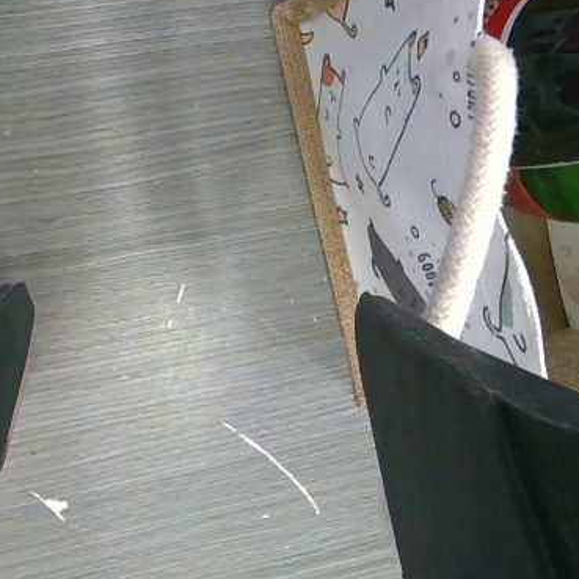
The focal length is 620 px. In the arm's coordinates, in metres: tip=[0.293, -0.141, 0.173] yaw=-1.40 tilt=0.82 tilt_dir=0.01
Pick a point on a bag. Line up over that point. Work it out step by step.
Bag: pixel (391, 135)
Going straight down, the gripper lands at: (143, 242)
Gap right in the picture ≈ 0.086 m
Gap up in the picture ≈ 0.047 m
Picture right, in the arm's axes = (cos(yaw), sin(yaw)) = (cos(-1.40), sin(-1.40)) = (0.170, -0.985)
Picture up, in the arm's axes = (-sin(yaw), cos(yaw)) = (0.985, 0.170)
Move = gap right × picture right + gap up × picture up = 0.086 × (0.170, -0.985) + 0.047 × (0.985, 0.170) = (0.061, -0.077) m
New position = tip + move = (0.293, -0.141) + (0.061, -0.077) = (0.354, -0.218) m
Distance to move = √(0.061² + (-0.077)²) = 0.098 m
Lined up to begin with (within 0.02 m)? 0.098 ≥ 0.02, so no
